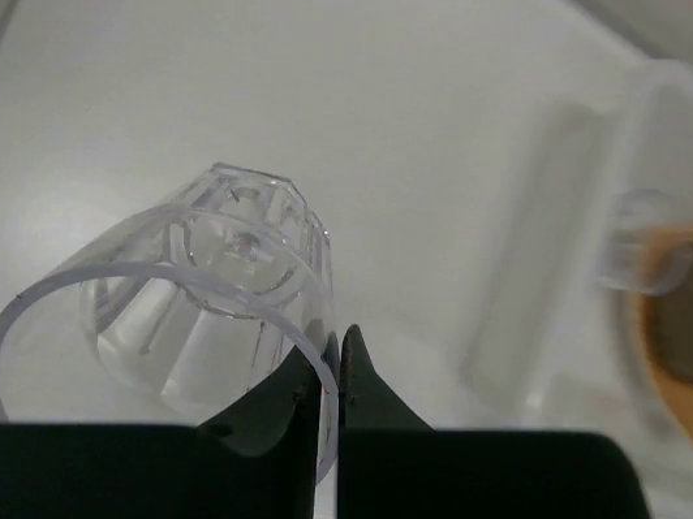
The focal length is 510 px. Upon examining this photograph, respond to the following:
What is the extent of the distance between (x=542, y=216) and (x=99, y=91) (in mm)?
356

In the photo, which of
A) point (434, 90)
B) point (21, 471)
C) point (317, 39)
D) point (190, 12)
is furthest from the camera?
point (434, 90)

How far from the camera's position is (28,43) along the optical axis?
0.32 meters

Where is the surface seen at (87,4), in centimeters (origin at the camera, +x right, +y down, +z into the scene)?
(-16.5, -16.3, 33.1)

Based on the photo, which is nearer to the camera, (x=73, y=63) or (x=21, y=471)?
(x=21, y=471)

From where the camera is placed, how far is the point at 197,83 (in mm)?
353

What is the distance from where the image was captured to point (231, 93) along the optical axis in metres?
0.36

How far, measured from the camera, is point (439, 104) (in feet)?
1.34

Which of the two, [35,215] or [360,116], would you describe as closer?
[35,215]

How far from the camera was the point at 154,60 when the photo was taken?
0.34 meters

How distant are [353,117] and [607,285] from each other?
28.4 centimetres

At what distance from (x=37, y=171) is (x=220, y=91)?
0.421ft

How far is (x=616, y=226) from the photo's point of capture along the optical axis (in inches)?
18.45

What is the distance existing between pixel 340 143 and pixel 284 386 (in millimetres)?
310

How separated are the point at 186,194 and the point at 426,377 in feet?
0.76

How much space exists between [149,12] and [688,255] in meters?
0.49

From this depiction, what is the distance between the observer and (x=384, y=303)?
0.40 meters

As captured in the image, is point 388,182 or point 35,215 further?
point 388,182

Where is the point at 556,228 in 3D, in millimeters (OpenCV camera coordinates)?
(186, -28, 450)

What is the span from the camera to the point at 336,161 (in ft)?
1.26

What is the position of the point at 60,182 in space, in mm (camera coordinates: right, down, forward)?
(-183, -49, 329)

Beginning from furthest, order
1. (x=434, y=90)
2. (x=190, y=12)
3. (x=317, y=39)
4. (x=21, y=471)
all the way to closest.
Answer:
1. (x=434, y=90)
2. (x=317, y=39)
3. (x=190, y=12)
4. (x=21, y=471)

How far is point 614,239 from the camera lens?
0.47m
